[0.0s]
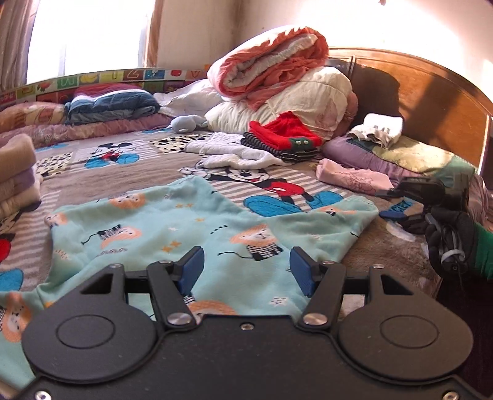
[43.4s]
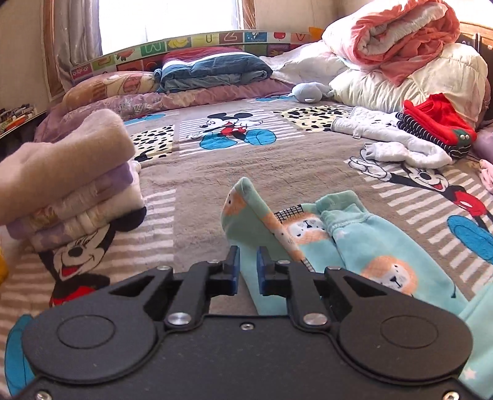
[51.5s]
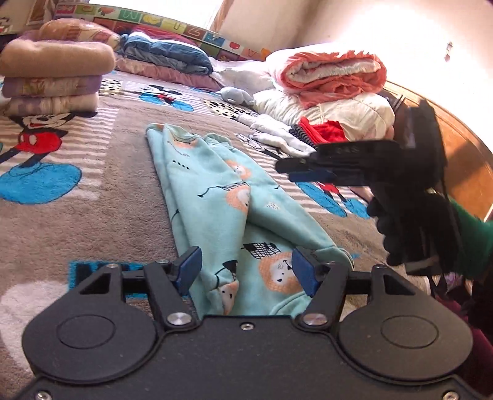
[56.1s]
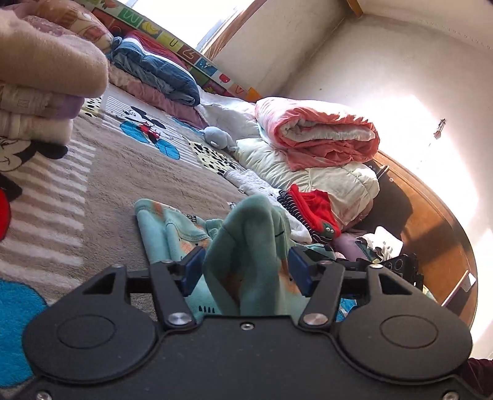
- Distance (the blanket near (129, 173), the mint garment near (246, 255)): 27.7 cm
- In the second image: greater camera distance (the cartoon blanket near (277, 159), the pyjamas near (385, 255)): the cartoon blanket
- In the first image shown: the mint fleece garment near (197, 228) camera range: 32.4 cm
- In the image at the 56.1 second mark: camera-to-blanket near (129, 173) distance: 32.6 cm
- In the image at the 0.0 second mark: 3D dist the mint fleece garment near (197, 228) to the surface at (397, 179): 59.0 cm
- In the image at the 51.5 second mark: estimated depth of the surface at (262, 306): 17.2 cm
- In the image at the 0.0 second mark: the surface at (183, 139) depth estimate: 90.7 cm
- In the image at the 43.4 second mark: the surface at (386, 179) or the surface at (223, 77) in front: the surface at (386, 179)
